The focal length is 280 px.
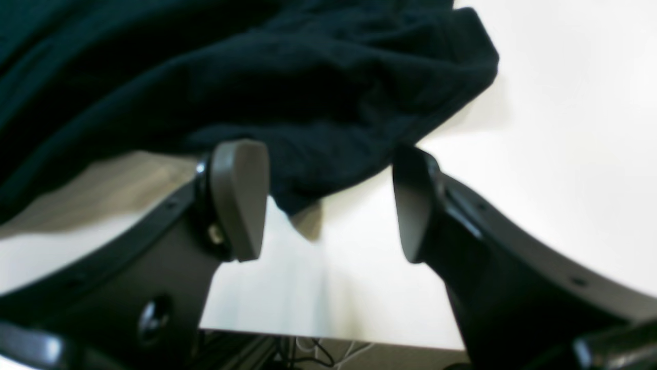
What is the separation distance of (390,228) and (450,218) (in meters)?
0.103

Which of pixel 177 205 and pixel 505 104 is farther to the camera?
pixel 505 104

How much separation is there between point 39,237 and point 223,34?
186mm

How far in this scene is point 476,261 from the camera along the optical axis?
0.069 m

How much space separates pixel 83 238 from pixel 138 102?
3.79 inches

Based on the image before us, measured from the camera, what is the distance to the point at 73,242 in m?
0.181

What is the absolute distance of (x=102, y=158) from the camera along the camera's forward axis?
190mm

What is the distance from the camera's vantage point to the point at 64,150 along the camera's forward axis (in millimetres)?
171

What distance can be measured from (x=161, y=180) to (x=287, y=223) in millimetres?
92

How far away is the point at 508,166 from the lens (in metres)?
0.188

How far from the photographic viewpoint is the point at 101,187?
0.630 feet

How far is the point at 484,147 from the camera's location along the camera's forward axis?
0.192 meters

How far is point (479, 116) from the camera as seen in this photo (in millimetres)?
198

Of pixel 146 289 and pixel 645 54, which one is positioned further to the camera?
pixel 645 54

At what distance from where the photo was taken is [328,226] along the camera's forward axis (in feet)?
0.593

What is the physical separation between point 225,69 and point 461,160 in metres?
0.166

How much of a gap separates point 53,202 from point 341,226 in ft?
0.643

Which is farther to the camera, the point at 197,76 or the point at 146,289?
the point at 197,76

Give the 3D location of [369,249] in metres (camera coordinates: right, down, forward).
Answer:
(0.025, 0.040, 0.176)

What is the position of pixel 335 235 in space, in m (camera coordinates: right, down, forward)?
(0.004, 0.032, 0.179)

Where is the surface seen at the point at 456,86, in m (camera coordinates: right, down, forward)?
(0.088, -0.069, 0.195)
